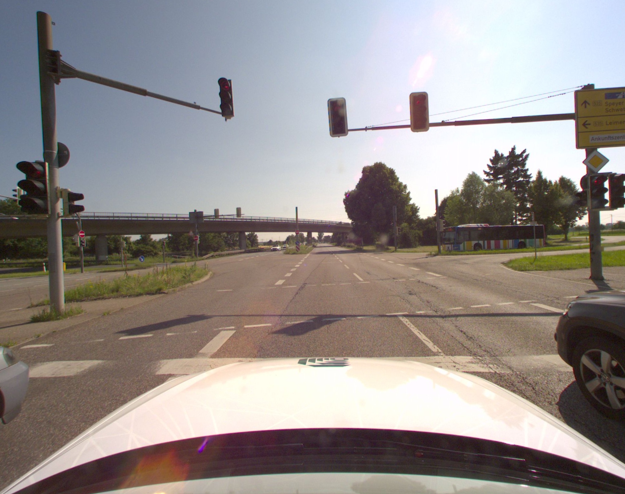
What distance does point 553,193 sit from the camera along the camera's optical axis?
4846 centimetres

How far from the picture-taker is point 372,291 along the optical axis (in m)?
9.38

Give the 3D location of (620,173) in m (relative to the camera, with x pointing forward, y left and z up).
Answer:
(9.97, -10.19, 2.41)

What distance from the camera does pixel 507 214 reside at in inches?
1770

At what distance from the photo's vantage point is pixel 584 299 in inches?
112

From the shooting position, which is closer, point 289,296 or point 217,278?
point 289,296

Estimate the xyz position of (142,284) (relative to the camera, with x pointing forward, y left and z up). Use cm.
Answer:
(1064, 575, -125)

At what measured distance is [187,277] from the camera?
12.4 meters

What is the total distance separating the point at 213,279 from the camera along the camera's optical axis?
13737mm

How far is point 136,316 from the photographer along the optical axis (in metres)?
6.83

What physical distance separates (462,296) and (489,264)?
38.4 feet

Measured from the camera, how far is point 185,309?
24.5 feet

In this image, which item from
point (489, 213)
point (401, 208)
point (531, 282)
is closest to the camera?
point (531, 282)

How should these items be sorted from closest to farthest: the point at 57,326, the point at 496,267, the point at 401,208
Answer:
the point at 57,326, the point at 496,267, the point at 401,208

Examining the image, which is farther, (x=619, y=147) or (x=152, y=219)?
(x=152, y=219)

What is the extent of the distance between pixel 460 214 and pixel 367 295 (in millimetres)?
41784

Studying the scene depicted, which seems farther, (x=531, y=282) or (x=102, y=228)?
(x=102, y=228)

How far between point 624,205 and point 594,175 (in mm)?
1338

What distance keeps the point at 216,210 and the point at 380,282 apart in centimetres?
3501

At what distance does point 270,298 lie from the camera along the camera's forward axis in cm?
863

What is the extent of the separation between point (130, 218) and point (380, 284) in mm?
51463

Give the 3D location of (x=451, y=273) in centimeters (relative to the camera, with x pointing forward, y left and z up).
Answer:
(1337, -607, -116)

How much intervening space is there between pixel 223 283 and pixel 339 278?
15.4 ft
